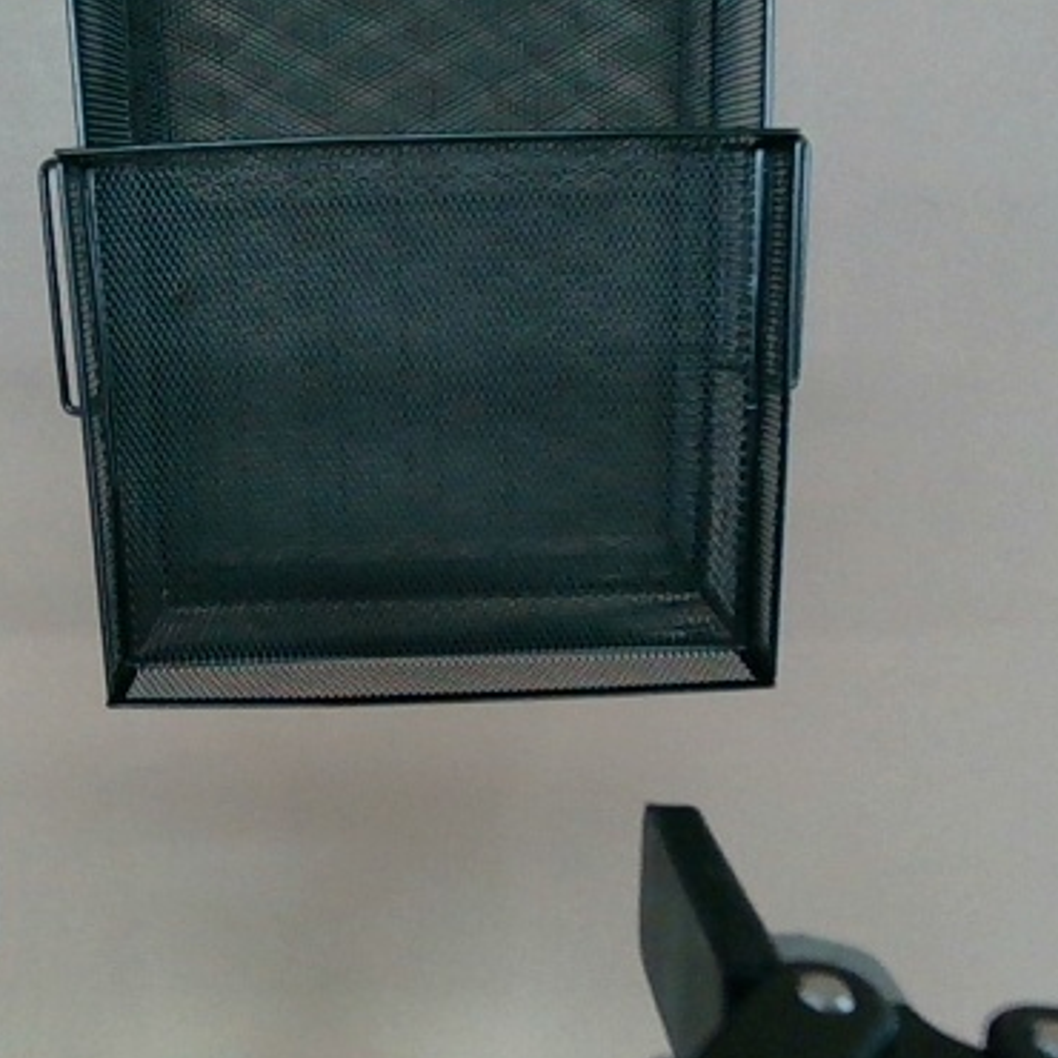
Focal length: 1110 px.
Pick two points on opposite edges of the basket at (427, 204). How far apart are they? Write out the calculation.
Actual span ≈ 25.7 cm
Edge pixels: (50, 252), (799, 241)
Apparent span = √((799 - 50)² + (252 - 241)²) = 749 px
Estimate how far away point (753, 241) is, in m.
0.409
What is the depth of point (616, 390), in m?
0.531
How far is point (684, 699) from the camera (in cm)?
56.8
